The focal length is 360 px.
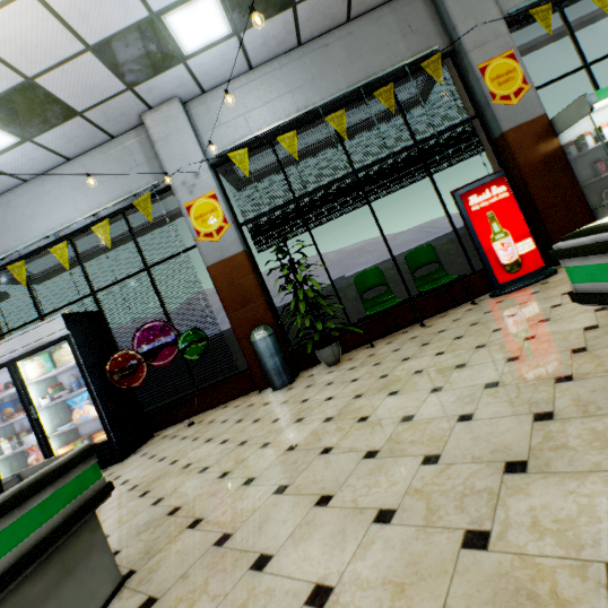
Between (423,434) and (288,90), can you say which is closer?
(423,434)

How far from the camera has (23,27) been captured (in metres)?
3.83

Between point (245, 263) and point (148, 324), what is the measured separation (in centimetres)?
178

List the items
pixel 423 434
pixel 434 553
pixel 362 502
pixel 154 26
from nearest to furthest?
pixel 434 553, pixel 362 502, pixel 423 434, pixel 154 26

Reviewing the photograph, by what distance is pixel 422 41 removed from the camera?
18.8ft

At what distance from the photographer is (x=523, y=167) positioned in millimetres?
5463

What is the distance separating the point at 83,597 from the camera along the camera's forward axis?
72.7 inches

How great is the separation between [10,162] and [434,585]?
7578mm

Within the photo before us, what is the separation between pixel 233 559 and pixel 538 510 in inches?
56.1

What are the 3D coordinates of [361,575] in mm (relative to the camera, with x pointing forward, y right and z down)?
(1423, 218, 1040)

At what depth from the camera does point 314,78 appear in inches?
233

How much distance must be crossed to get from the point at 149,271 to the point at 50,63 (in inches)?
124

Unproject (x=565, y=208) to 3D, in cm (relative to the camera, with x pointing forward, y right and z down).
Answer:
(544, 397, -146)

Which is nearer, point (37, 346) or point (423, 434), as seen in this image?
point (423, 434)

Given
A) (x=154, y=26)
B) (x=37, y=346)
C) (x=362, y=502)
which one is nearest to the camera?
(x=362, y=502)

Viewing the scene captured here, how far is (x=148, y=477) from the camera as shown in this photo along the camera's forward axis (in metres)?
3.92

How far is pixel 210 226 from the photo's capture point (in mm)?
5905

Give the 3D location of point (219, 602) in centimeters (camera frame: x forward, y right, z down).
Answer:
(161, -37, 129)

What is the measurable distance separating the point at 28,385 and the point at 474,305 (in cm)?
675

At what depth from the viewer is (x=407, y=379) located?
343cm

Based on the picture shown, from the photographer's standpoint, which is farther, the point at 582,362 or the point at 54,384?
the point at 54,384

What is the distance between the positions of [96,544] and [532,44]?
985 centimetres

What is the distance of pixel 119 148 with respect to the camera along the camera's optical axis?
6240 mm
